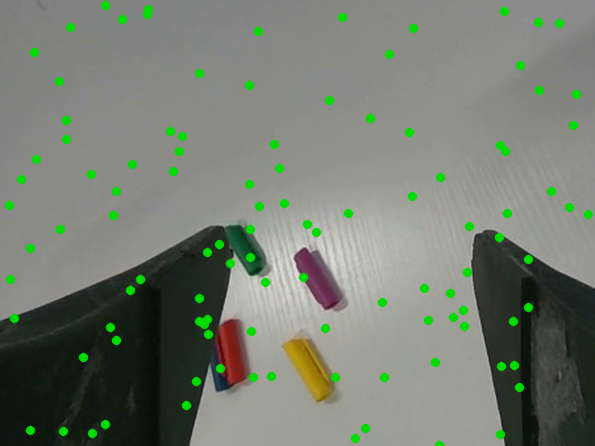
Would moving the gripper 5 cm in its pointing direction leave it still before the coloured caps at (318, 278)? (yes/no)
yes
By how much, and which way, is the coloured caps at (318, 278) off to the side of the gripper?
left 3.1 cm
